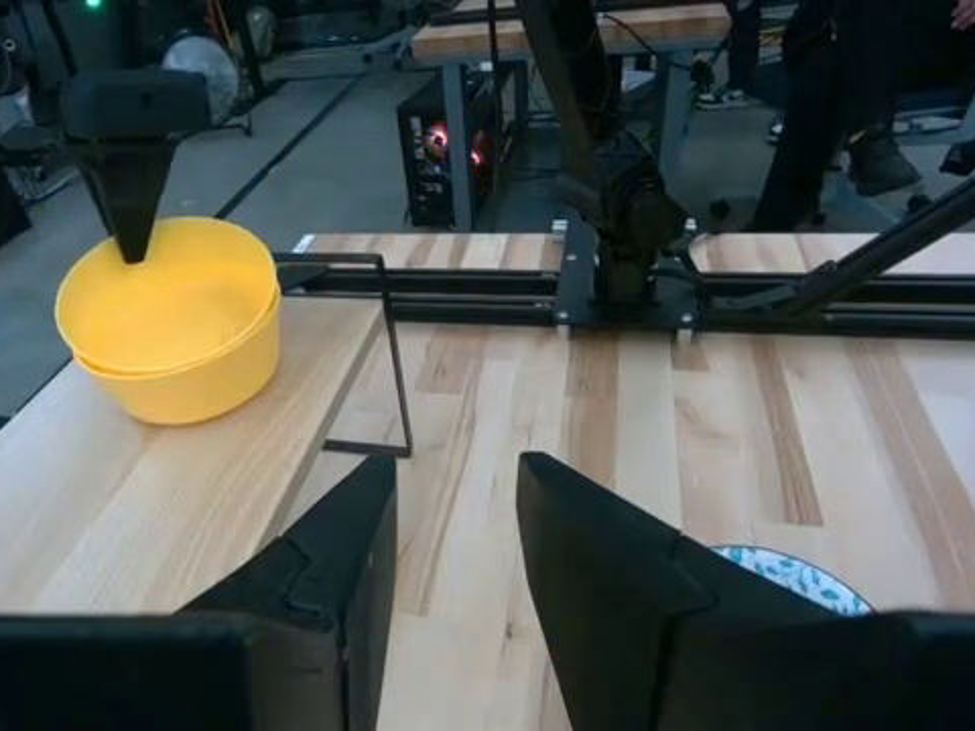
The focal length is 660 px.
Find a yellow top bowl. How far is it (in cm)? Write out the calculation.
Position in the image: (151, 315)
Edges: (62, 333), (271, 259)
Span in pixels = sqrt((271 - 62)**2 + (333 - 259)**2) = 222 px
Actual span ~ 11.8 cm
Depth = focal length * actual span / span in pixels = 660 * 11.8 / 222 = 35.1 cm
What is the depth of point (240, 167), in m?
3.607
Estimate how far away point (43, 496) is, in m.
0.336
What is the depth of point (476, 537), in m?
0.459
